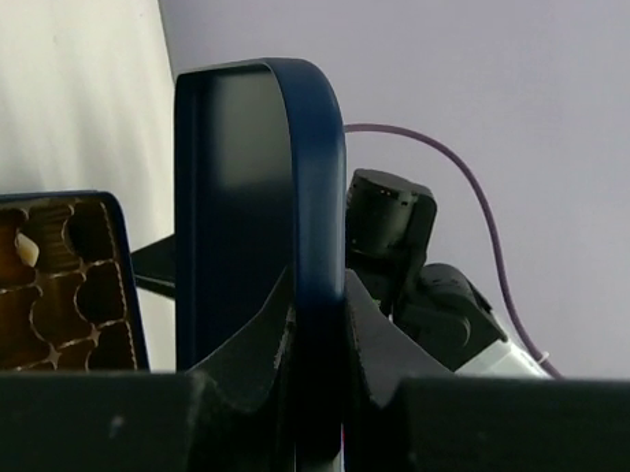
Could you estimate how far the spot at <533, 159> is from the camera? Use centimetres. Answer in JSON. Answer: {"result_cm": 71.7}
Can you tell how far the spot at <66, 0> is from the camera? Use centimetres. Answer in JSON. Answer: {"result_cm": 45.2}
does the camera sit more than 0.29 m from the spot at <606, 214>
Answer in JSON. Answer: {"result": true}
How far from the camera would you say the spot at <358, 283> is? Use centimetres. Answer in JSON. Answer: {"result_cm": 13.2}
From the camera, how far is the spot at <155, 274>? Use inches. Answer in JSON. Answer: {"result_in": 16.3}
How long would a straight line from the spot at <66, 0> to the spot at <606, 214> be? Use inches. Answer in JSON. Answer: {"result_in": 26.9}
